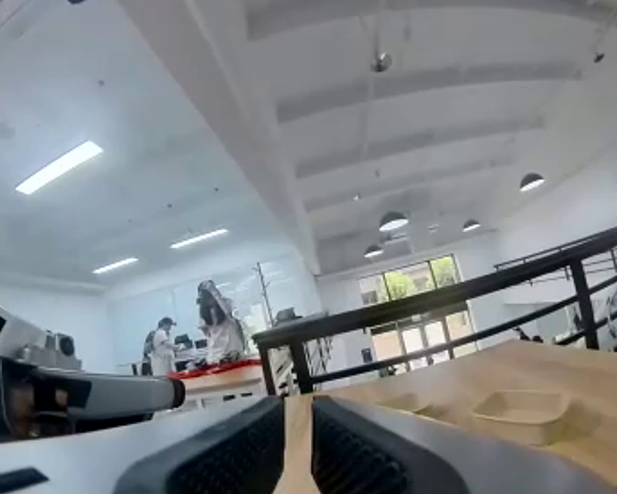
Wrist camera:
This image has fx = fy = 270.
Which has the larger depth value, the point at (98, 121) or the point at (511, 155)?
point at (511, 155)
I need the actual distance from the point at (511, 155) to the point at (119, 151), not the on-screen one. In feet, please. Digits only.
25.5
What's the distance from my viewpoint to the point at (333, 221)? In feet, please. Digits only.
22.5
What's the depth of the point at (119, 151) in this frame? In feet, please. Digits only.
10.6
